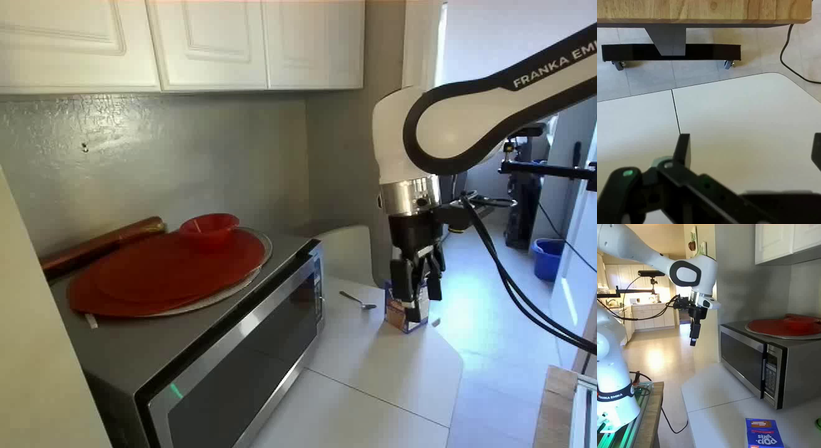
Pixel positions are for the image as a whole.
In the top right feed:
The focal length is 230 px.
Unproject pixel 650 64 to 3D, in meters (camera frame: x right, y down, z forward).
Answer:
(-0.333, -0.266, 1.293)

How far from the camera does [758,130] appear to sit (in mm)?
488

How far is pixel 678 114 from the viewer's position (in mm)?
470

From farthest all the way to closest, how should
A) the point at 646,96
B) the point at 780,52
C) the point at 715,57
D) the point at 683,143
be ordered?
the point at 780,52, the point at 715,57, the point at 646,96, the point at 683,143

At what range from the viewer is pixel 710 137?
18.90 inches

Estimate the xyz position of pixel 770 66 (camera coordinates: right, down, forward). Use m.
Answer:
(0.373, -0.278, 1.380)

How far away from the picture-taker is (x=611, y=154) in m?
0.463

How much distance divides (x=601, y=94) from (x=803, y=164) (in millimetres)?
1143

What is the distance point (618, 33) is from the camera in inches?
49.73

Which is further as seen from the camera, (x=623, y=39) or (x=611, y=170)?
(x=623, y=39)

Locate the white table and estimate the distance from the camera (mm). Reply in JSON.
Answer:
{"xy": [776, 118], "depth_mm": 490}

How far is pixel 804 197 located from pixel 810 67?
4.924 ft

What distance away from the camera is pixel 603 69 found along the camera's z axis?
1270 mm

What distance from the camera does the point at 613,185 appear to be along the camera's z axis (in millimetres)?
99

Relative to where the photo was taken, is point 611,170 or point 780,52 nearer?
point 611,170

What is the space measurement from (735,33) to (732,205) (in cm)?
135.5

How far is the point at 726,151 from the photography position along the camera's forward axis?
48.5cm

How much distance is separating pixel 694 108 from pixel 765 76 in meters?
0.164
